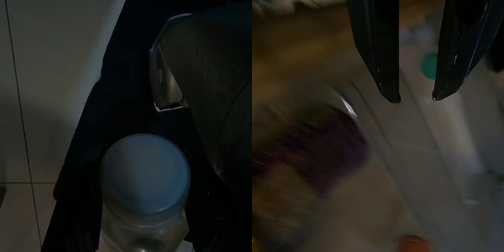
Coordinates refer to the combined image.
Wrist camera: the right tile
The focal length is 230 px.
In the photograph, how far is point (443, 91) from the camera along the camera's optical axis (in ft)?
0.307

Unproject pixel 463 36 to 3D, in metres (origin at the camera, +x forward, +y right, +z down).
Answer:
(0.066, 0.026, -0.027)

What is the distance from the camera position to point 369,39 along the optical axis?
72 mm

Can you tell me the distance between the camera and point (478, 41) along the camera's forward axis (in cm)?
6.7

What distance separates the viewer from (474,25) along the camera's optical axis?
6.3 centimetres

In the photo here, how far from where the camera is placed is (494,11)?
59mm

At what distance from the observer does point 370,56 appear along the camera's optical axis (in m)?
0.079

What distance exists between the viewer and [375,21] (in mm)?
67

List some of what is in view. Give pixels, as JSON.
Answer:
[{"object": "teal cap", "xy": [429, 66]}]

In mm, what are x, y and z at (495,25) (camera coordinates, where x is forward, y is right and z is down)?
(63, 34, -29)

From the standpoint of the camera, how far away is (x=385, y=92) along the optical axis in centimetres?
9.5
